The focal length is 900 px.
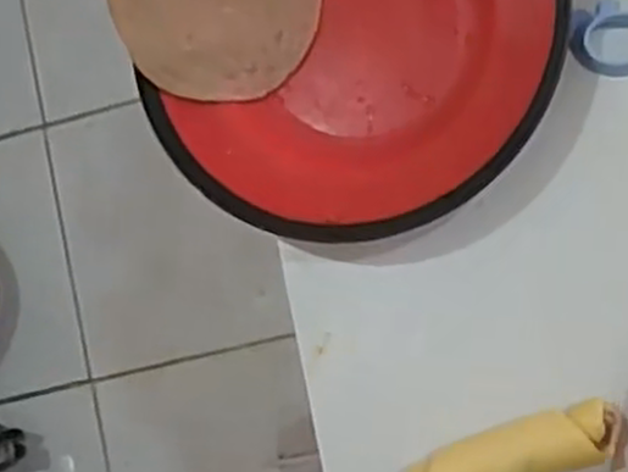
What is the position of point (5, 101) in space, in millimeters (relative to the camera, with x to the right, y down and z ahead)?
(-480, -206, 1602)

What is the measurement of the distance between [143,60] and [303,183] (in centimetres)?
10.1

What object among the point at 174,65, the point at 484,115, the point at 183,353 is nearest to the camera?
the point at 484,115

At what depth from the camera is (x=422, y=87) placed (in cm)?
46.8

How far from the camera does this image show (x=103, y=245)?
1512 mm

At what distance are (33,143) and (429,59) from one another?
1.208m

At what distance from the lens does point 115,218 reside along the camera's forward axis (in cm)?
150.5

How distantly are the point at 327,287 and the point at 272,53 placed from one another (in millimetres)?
124

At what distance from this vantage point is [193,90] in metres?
0.488

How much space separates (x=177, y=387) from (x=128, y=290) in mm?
172

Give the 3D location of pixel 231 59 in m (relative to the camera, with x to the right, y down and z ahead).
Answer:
(-0.039, -0.089, 0.492)

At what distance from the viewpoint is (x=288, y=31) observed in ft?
1.623

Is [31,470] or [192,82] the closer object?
[192,82]

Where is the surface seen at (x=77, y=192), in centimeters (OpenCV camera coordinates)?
(-36.2, -6.2, 153.2)

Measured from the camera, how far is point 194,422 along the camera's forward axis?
1448mm

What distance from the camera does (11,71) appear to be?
1604 mm

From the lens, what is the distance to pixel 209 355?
4.799 ft

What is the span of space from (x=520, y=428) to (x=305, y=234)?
0.467 ft

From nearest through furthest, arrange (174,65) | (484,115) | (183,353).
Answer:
(484,115), (174,65), (183,353)

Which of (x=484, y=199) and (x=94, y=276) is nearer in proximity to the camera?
(x=484, y=199)

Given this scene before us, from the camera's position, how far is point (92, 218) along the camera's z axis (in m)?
1.522

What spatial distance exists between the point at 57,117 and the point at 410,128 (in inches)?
47.90

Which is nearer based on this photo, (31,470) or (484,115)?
(484,115)
